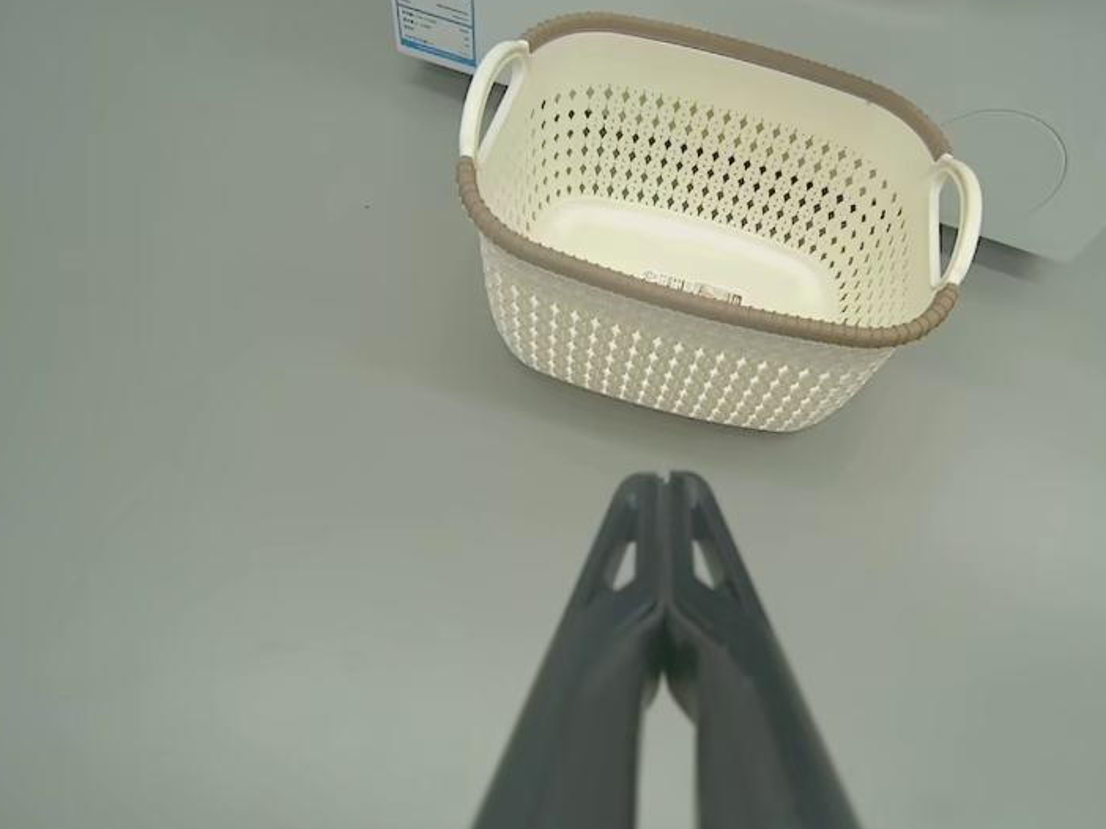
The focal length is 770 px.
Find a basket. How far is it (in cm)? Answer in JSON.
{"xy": [701, 180], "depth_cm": 57.3}
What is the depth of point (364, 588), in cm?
42.1
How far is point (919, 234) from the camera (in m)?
0.483
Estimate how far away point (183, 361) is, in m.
0.476
